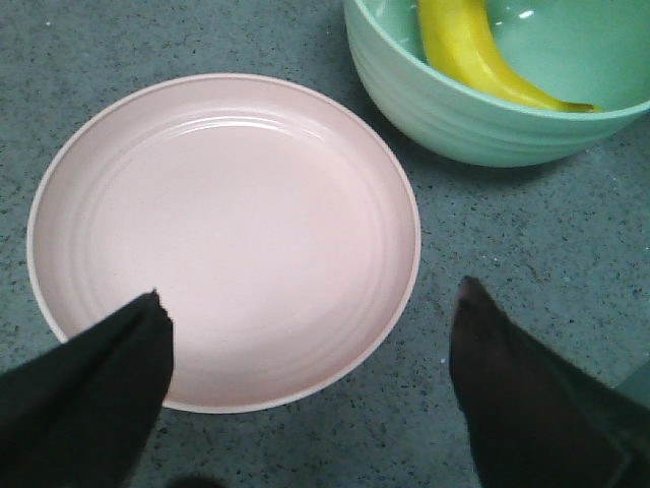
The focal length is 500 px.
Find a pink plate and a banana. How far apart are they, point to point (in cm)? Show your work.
Pink plate: at (240, 195), depth ≈ 29.1 cm
Banana: at (461, 50), depth ≈ 30.7 cm
Difference in the image plane ≈ 16.1 cm
Depth difference = 30.7 − 29.1 = 1.6 cm
Distance = √(difference in the image plane² + depth difference²) = √(16.1² + 1.6²) = 16.2 cm
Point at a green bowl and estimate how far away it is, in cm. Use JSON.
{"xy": [583, 50], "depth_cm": 33.1}
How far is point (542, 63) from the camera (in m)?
0.35
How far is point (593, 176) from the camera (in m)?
0.34
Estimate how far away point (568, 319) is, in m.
0.28
